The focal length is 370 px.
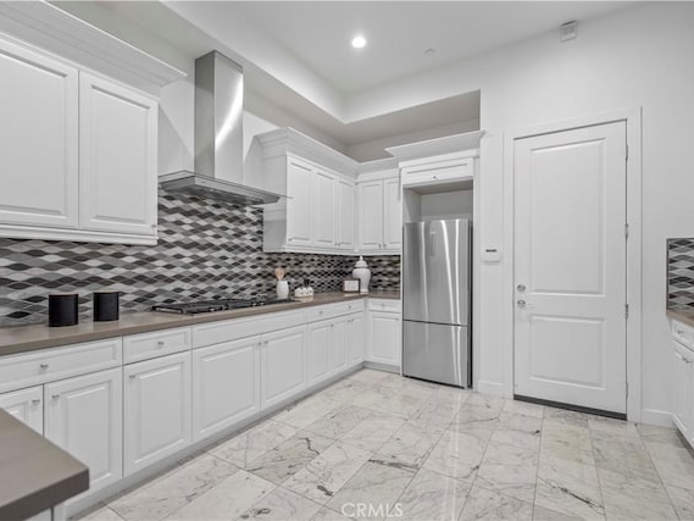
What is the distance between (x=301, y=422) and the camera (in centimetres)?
287

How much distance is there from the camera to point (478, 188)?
12.1 ft

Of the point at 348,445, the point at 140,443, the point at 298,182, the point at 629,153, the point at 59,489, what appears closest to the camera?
the point at 59,489

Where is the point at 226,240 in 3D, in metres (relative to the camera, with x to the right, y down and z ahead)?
(-1.08, -0.17, 3.31)

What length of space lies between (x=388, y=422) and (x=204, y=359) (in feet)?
4.85

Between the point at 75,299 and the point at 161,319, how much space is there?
18.1 inches

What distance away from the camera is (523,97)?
3466mm

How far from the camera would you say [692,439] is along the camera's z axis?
7.68ft

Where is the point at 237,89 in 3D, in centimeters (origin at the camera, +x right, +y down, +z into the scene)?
(-92, -143, 311)

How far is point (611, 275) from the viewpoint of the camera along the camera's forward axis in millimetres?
3093

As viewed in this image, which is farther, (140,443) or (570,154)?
(570,154)

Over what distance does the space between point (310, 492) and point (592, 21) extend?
13.5ft

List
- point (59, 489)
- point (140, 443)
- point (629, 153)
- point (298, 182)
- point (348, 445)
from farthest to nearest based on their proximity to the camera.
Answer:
point (298, 182), point (629, 153), point (348, 445), point (140, 443), point (59, 489)

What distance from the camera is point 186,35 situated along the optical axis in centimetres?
274

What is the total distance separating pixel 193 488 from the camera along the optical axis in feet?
6.60

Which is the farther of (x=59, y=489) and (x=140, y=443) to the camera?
(x=140, y=443)

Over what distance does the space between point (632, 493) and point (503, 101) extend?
10.2ft

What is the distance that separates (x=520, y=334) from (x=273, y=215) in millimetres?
2563

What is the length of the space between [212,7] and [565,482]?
3885mm

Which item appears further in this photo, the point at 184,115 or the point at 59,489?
the point at 184,115

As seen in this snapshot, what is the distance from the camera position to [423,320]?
3913mm

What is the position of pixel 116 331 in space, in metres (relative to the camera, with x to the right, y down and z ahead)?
(-1.20, 0.37, 1.90)

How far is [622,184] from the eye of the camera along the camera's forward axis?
3061 millimetres
